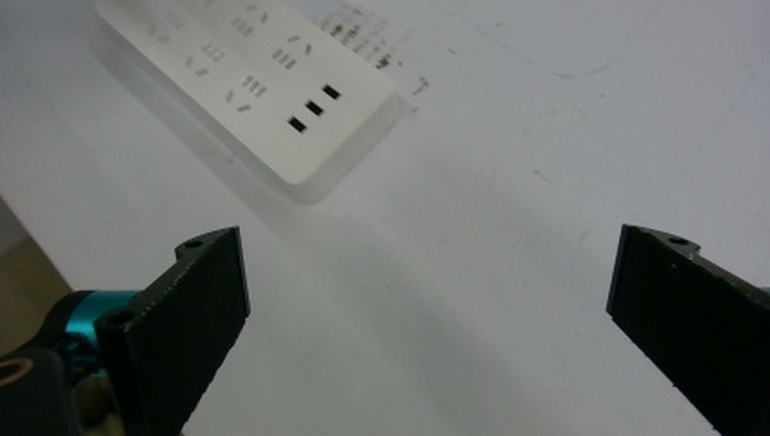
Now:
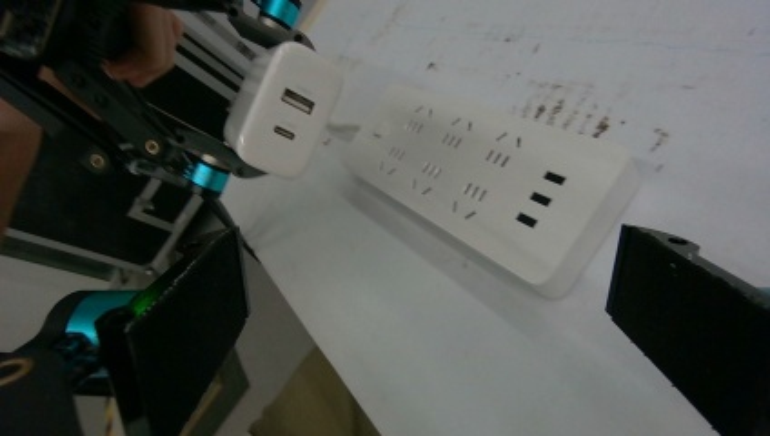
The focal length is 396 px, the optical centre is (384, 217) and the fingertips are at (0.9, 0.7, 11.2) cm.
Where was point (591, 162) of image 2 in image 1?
[364, 87]
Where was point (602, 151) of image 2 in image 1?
[375, 80]
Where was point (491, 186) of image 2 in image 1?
[271, 84]
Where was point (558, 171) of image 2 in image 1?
[336, 87]
